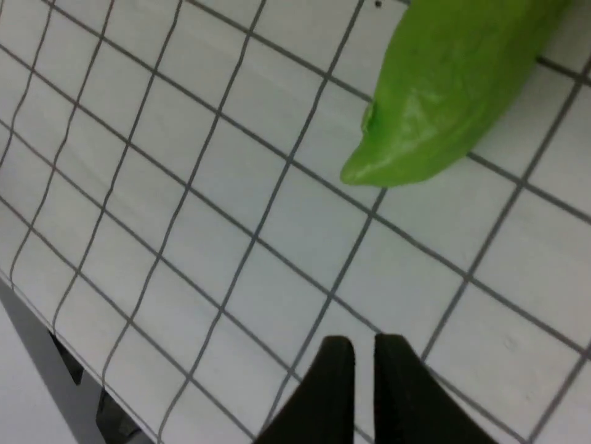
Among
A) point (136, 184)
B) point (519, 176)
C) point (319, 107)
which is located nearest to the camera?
point (519, 176)

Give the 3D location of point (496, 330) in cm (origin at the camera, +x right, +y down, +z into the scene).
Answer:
(7.8, 4.2, 21.0)

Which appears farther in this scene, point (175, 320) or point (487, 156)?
point (175, 320)

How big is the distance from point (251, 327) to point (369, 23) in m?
0.151

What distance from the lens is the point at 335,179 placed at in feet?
0.821

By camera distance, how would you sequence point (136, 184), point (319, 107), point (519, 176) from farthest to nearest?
1. point (136, 184)
2. point (319, 107)
3. point (519, 176)

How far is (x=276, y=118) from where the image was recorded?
0.880ft

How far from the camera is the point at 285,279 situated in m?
0.265

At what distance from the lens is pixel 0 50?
0.382 metres

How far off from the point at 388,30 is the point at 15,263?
0.282 m

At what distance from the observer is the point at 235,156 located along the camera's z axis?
0.922 ft

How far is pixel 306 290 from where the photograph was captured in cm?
25.8

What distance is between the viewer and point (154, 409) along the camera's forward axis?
0.312 m

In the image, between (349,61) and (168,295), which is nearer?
(349,61)

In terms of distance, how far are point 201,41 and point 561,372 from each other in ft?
0.749

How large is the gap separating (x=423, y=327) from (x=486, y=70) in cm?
10.6

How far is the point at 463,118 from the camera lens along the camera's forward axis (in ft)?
0.585

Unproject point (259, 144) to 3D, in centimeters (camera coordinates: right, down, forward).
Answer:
(-1.7, -3.7, 27.4)

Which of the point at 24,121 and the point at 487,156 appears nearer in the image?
the point at 487,156

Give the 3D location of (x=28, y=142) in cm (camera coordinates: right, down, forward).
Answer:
(-16.6, -4.9, 36.7)

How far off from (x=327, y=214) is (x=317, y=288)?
0.112 feet

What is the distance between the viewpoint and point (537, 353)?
0.662 ft

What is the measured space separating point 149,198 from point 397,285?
151 mm
